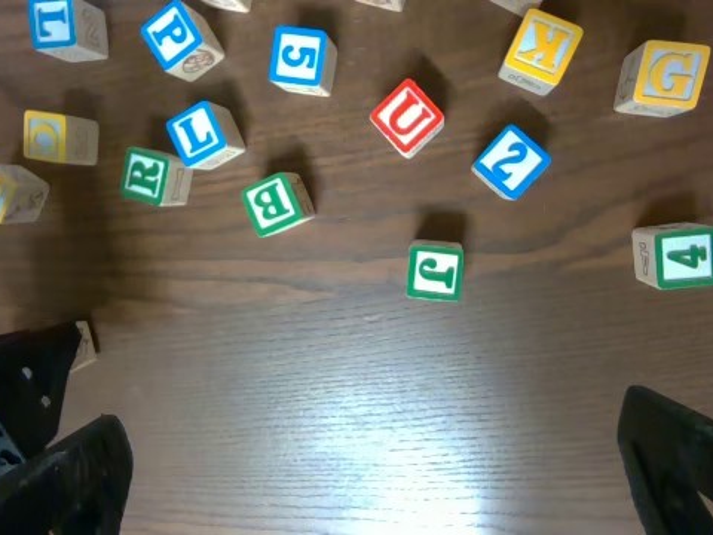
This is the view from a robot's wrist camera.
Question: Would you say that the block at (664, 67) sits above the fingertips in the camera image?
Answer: Yes.

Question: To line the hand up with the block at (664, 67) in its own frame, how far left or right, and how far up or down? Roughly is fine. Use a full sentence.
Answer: It's 15 cm right and 6 cm up in the gripper's frame.

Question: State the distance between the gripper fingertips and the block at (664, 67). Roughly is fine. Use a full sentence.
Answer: Right now, the block at (664, 67) is 25 cm from the gripper tips.

